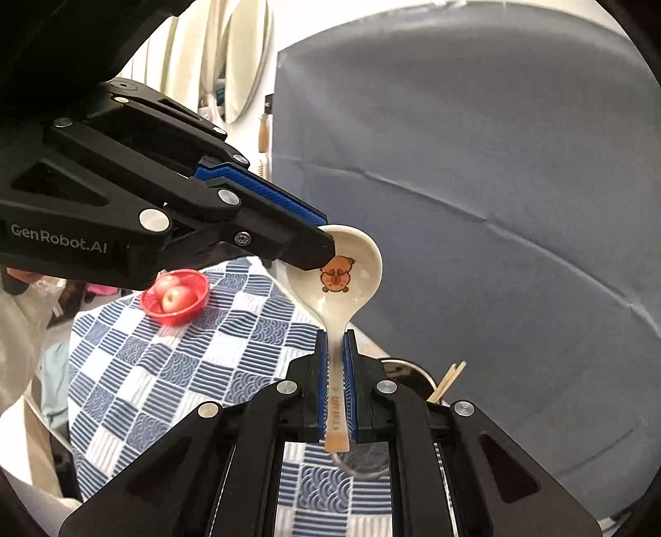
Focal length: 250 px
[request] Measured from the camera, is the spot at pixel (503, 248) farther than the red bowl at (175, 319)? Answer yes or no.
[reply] No
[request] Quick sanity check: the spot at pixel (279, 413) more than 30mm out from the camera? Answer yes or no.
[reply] Yes
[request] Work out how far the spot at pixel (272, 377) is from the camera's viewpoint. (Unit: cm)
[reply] 41.3cm or so.
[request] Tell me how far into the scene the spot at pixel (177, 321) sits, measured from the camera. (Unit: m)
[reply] Estimated at 0.458m.
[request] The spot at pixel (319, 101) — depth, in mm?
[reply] Somewhere near 418mm.
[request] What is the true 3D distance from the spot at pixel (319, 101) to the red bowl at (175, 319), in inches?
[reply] Looks like 20.7in.
